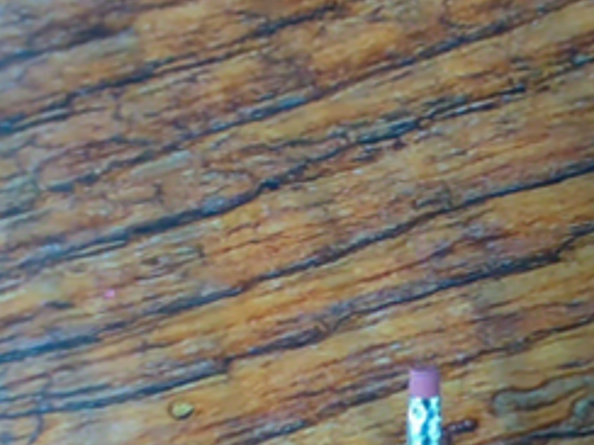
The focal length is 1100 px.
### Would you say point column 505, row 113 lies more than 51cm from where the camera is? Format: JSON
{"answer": false}

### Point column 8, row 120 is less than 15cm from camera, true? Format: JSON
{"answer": false}

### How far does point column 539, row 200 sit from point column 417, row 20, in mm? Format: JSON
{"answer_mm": 61}

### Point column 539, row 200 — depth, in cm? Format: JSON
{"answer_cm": 30.7}

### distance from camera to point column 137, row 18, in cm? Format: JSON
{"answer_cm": 32.2}

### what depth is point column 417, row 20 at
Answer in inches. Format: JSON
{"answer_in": 12.3}

